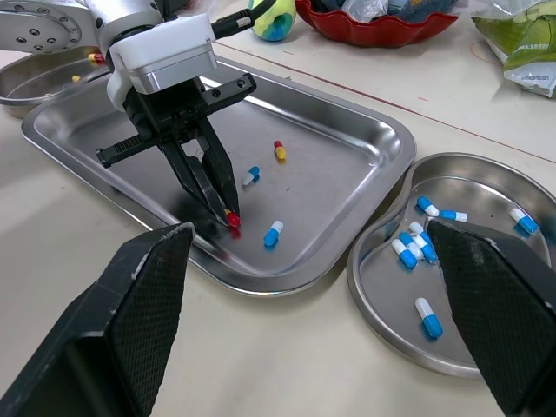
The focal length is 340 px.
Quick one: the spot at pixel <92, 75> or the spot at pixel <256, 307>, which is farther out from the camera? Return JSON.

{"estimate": "spot at pixel <92, 75>"}

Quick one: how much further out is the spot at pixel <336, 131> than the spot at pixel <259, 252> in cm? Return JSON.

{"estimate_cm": 9.5}

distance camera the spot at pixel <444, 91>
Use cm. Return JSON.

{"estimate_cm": 37.4}

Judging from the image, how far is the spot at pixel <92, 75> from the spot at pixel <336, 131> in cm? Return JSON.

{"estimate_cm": 28.0}

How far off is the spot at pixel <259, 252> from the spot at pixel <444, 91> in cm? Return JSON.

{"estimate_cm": 29.4}

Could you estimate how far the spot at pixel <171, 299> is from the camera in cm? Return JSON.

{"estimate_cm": 8.2}

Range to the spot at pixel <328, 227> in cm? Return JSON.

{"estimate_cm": 24.1}

